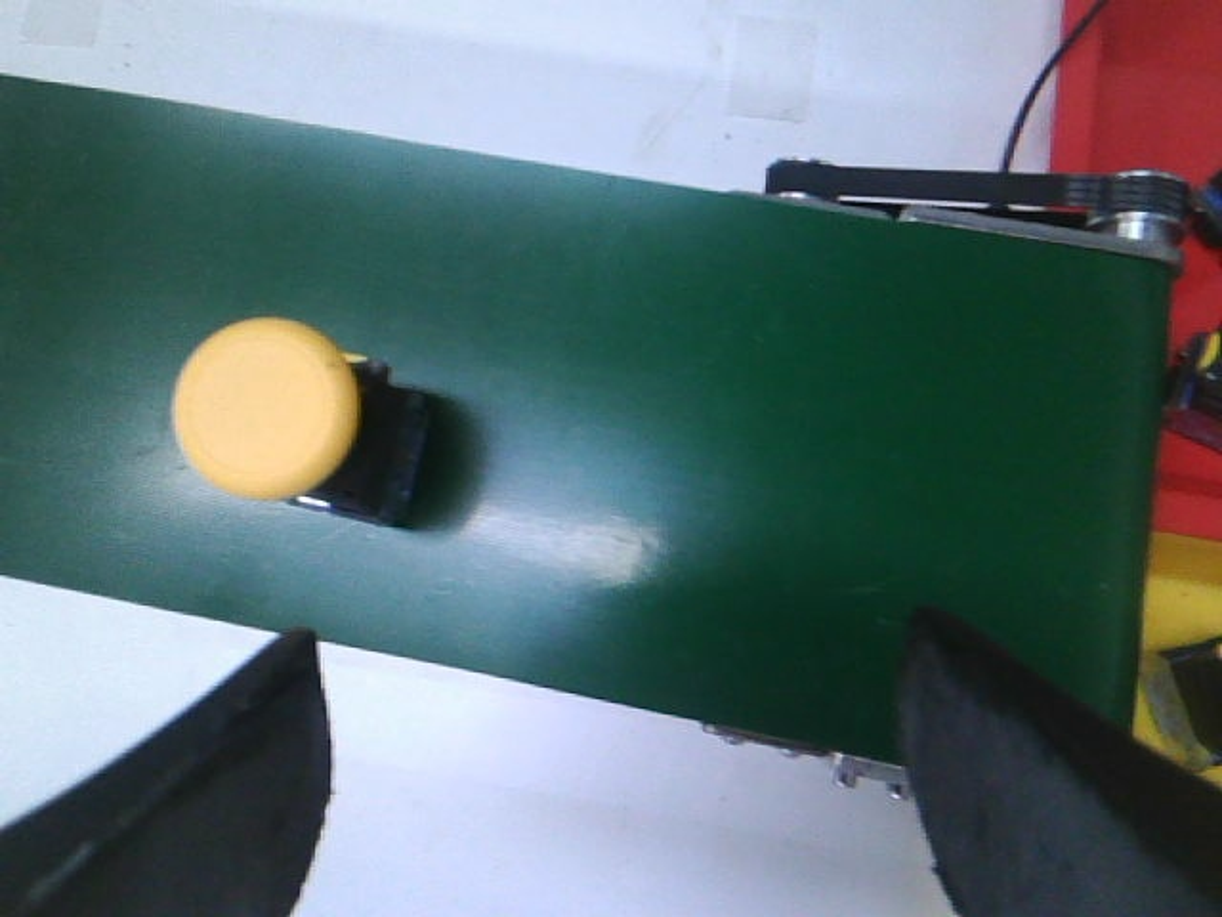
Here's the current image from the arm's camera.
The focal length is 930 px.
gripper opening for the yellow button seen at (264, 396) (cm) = 4
